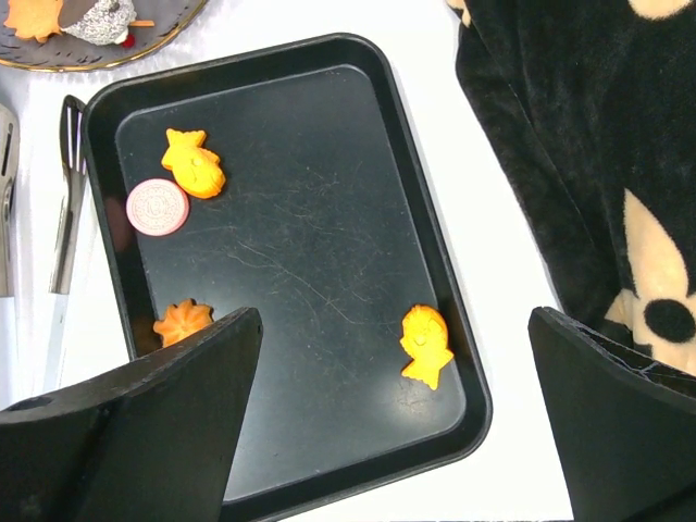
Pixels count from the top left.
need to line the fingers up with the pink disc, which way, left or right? Left, I think.
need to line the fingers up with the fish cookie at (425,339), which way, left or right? Right, I think.
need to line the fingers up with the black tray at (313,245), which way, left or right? Left, I think.
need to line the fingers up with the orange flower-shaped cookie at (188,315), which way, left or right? Left, I think.
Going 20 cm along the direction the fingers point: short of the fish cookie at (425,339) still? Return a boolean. false
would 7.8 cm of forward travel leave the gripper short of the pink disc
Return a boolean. true
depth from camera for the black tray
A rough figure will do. About 37 cm from the camera.
